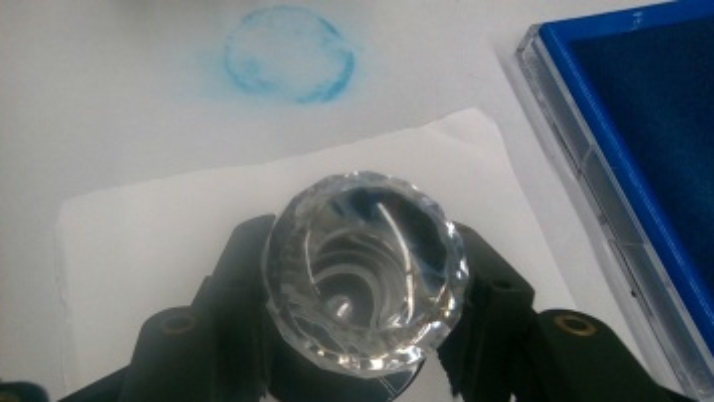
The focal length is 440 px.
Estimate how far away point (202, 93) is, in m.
0.155
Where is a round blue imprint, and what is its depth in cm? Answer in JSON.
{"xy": [288, 53], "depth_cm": 16.3}
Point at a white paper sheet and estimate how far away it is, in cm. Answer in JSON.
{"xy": [141, 232], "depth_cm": 13.7}
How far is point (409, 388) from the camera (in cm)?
12.5
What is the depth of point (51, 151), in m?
0.144
